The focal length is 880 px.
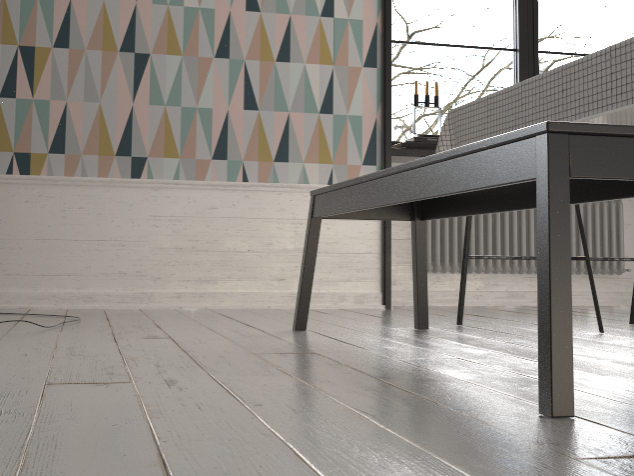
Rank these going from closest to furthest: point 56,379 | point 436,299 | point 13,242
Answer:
point 56,379 < point 13,242 < point 436,299

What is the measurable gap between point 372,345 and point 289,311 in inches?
62.3

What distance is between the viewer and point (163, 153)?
4113 mm

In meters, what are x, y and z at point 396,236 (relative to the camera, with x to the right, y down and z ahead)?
(0.42, -0.01, 4.70)

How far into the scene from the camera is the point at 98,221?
158 inches

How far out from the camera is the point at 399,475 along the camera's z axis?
968 mm

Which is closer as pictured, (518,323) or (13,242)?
(518,323)

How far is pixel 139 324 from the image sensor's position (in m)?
3.05

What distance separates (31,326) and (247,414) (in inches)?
70.9

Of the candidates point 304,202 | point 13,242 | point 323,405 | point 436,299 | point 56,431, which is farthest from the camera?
point 436,299

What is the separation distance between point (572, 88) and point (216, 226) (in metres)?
2.13

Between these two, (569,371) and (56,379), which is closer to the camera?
(569,371)

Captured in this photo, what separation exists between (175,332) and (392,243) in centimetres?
213

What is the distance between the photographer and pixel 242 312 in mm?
3860

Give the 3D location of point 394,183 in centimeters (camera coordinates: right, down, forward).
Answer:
(19, -13, 213)

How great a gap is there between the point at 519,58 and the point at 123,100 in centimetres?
217

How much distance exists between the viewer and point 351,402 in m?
1.46

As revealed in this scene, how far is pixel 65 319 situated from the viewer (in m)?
3.31

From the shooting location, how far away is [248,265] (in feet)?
13.8

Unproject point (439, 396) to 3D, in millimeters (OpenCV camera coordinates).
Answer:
(208, 268, 1536)

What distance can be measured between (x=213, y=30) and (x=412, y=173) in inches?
96.1

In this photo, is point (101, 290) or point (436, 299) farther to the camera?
point (436, 299)

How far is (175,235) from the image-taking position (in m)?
4.11
